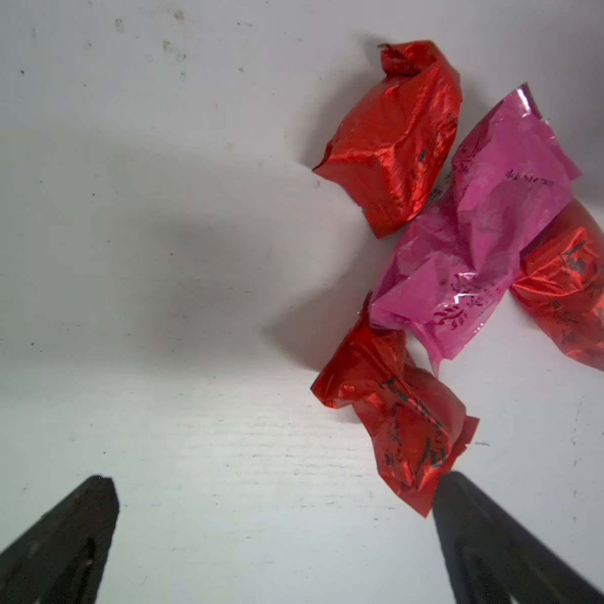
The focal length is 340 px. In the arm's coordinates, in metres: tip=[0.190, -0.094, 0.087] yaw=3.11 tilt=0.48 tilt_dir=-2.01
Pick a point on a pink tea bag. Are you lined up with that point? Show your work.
Pink tea bag: pixel (446, 280)
Where the gripper would land: (249, 399)
Offset right in the image ~ 0.080 m
Offset up in the image ~ 0.056 m
Image right, in the arm's axes = (cos(yaw), sin(yaw)) = (cos(3.11), sin(3.11)) = (-1.000, 0.032)
Image up, in the arm's axes = (-sin(yaw), cos(yaw)) = (-0.032, -1.000)
Move = offset right * image right + offset up * image up = 0.080 * (-1.000, 0.032) + 0.056 * (-0.032, -1.000) = (-0.082, -0.053) m
Target = tip + move = (0.190, -0.094) + (-0.082, -0.053) = (0.108, -0.147) m
Distance to move = sqrt((-0.082)**2 + (-0.053)**2) = 0.098 m
Lined up (within 0.02 m)? 0.098 >= 0.02, so no
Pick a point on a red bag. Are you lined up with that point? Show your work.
Red bag: pixel (567, 288)
Where the gripper would land: (249, 399)
Offset right in the image ~ 0.162 m
Offset up in the image ~ 0.052 m
Image right, in the arm's axes = (cos(yaw), sin(yaw)) = (cos(3.11), sin(3.11)) = (-1.000, 0.032)
Image up, in the arm's axes = (-sin(yaw), cos(yaw)) = (-0.032, -1.000)
Move = offset right * image right + offset up * image up = 0.162 * (-1.000, 0.032) + 0.052 * (-0.032, -1.000) = (-0.164, -0.047) m
Target = tip + move = (0.190, -0.094) + (-0.164, -0.047) = (0.026, -0.141) m
Distance to move = sqrt((-0.164)**2 + (-0.047)**2) = 0.171 m
Lined up (within 0.02 m)? 0.171 >= 0.02, so no
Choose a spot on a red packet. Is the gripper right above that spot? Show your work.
Red packet: pixel (389, 147)
Where the gripper would land: (249, 399)
Offset right in the image ~ 0.059 m
Offset up in the image ~ 0.110 m
Image right, in the arm's axes = (cos(yaw), sin(yaw)) = (cos(3.11), sin(3.11)) = (-1.000, 0.032)
Image up, in the arm's axes = (-sin(yaw), cos(yaw)) = (-0.032, -1.000)
Move = offset right * image right + offset up * image up = 0.059 * (-1.000, 0.032) + 0.110 * (-0.032, -1.000) = (-0.063, -0.108) m
Target = tip + move = (0.190, -0.094) + (-0.063, -0.108) = (0.127, -0.202) m
Distance to move = sqrt((-0.063)**2 + (-0.108)**2) = 0.125 m
Lined up (within 0.02 m)? 0.125 >= 0.02, so no
